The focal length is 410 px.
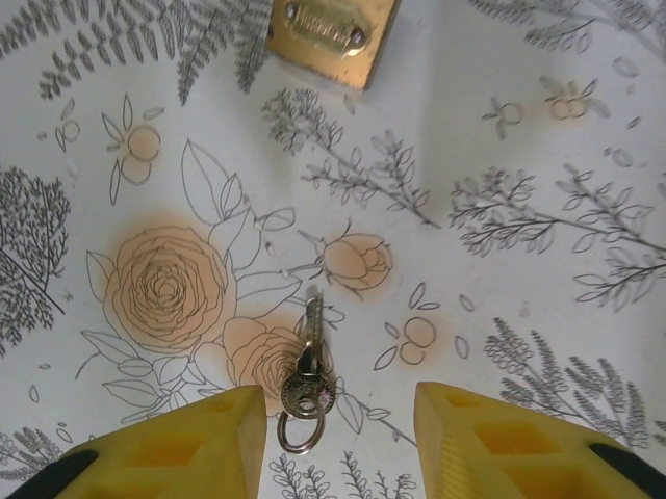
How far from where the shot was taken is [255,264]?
11.7cm

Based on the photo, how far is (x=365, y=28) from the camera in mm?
96

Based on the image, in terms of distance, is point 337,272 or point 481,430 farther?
point 337,272

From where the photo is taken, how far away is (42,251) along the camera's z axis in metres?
0.125

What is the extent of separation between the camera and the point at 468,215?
110 mm

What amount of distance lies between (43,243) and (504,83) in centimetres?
14.4

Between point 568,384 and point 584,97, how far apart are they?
0.077 m

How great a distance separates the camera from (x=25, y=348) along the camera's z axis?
0.413 feet

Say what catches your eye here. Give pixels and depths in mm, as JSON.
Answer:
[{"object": "silver key", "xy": [310, 358], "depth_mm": 115}]

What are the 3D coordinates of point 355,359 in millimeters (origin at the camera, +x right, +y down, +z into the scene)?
(5, 31, 114)

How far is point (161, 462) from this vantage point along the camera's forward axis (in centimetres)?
7.2

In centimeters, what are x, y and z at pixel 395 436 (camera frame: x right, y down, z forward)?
(1.7, 5.2, 11.3)

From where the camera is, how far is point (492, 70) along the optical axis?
0.358 feet

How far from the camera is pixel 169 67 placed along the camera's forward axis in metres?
0.119

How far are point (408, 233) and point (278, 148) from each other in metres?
0.044

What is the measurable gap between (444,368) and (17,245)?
13.5 cm

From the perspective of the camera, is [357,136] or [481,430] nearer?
[481,430]
